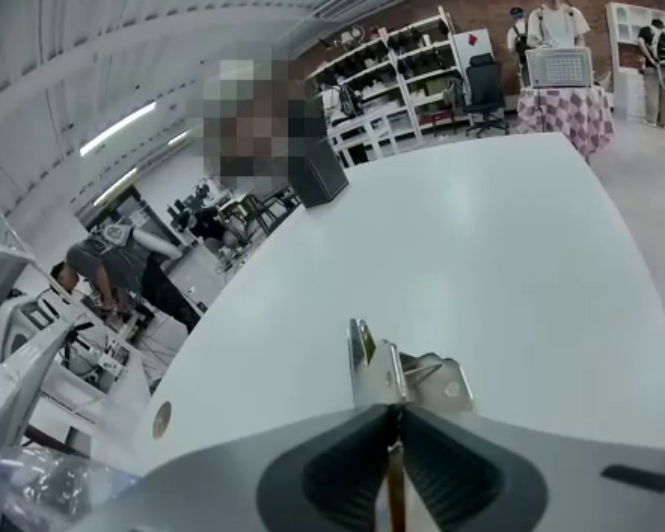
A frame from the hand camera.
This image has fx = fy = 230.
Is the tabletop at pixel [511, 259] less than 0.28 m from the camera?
yes
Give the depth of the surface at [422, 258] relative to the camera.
approx. 0.22 m
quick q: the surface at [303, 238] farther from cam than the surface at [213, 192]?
no
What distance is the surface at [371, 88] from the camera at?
approx. 3.31 m
